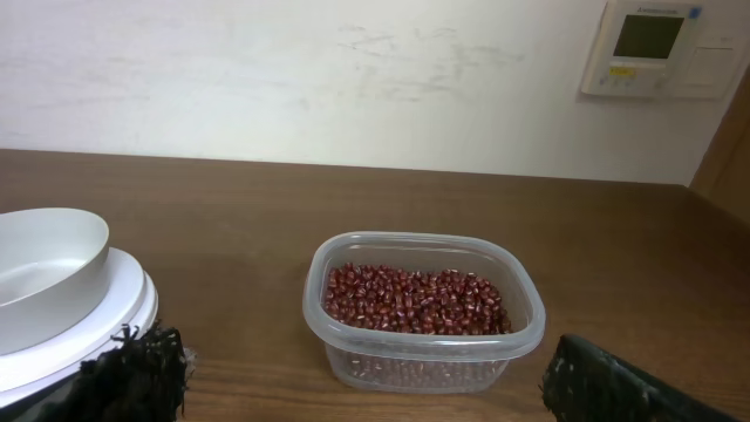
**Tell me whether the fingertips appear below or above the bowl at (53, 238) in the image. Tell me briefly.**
In the image, the fingertips are below the bowl at (53, 238).

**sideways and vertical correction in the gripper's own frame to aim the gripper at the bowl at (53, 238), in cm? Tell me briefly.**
You'd move 25.6cm to the left and 7.4cm down.

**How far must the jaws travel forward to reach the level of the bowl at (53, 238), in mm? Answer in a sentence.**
Counting only the direction the gripper points, the bowl at (53, 238) is ahead of the jaw tips by 191mm.

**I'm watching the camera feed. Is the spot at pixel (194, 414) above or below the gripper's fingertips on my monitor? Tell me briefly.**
In the camera image, the spot at pixel (194, 414) is below the gripper's fingertips.

